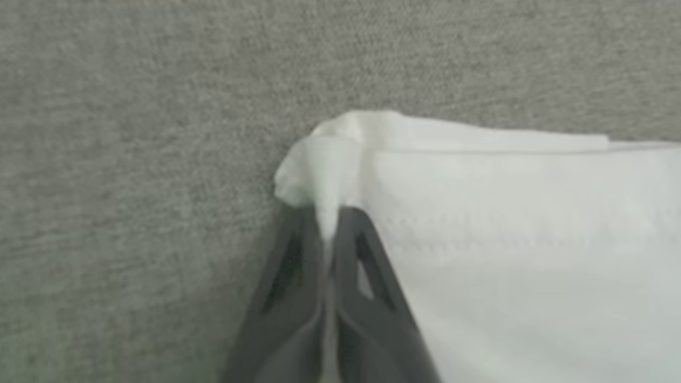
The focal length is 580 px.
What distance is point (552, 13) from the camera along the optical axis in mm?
127

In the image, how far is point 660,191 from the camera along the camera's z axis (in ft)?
0.40

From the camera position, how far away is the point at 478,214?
0.366 feet

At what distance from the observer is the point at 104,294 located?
0.09m

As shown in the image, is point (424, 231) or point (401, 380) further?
point (424, 231)

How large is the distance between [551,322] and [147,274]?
7.5cm

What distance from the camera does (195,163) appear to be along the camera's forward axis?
3.99 inches

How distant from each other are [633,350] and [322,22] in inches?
3.51

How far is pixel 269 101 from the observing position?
0.11 metres

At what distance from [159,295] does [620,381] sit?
0.286 ft

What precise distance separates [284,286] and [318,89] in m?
0.04

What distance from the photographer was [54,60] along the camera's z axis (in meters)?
0.10

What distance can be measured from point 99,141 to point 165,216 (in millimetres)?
17

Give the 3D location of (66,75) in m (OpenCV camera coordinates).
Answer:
(-0.048, -0.020, 0.100)

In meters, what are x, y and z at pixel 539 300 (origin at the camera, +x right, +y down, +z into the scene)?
(0.038, 0.021, 0.111)

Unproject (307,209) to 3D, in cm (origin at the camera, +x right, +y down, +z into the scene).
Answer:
(-0.6, 0.3, 10.3)

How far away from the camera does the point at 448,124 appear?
11.5 cm

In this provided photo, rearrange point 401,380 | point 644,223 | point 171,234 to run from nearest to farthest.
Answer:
point 401,380, point 171,234, point 644,223

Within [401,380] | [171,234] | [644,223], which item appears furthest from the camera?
[644,223]

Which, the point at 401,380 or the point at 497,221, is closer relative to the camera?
the point at 401,380

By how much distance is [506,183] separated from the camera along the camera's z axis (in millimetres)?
114

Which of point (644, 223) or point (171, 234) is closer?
point (171, 234)

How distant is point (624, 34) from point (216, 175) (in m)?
0.10
